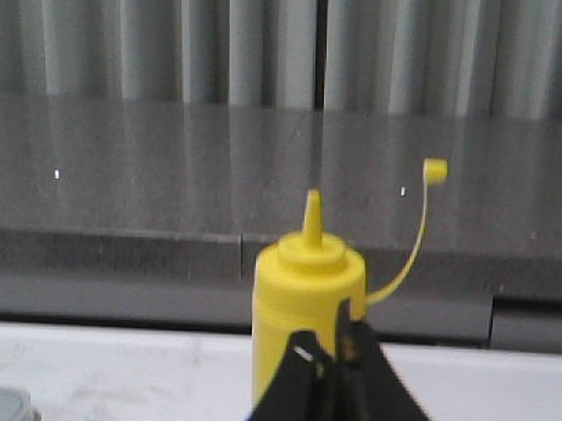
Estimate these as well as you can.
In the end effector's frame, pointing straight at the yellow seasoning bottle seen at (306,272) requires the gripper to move down.
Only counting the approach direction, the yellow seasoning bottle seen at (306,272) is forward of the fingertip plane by 0.220 metres.
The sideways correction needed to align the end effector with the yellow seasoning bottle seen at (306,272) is 0.012 metres to the left.
